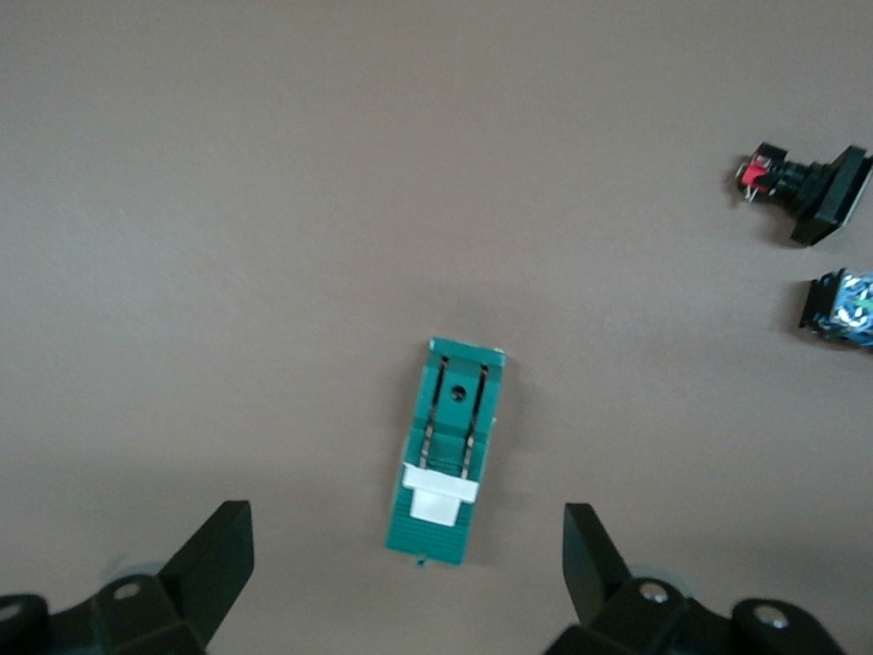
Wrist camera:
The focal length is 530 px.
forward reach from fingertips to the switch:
111 millimeters
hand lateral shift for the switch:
right 15 millimeters
